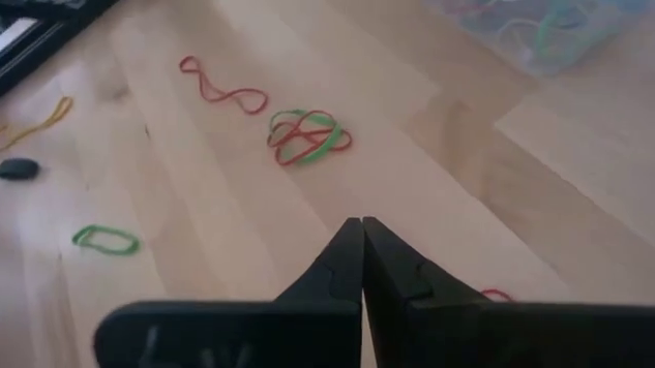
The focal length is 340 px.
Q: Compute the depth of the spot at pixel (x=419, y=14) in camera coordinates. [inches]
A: 12.0 in
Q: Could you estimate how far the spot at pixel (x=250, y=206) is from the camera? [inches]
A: 11.2 in
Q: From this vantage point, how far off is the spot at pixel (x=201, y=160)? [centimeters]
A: 32.3 cm
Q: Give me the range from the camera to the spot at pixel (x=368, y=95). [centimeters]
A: 28.9 cm
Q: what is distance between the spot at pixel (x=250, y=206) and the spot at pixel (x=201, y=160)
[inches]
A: 3.2 in
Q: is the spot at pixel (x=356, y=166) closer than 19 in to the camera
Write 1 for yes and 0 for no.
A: 1
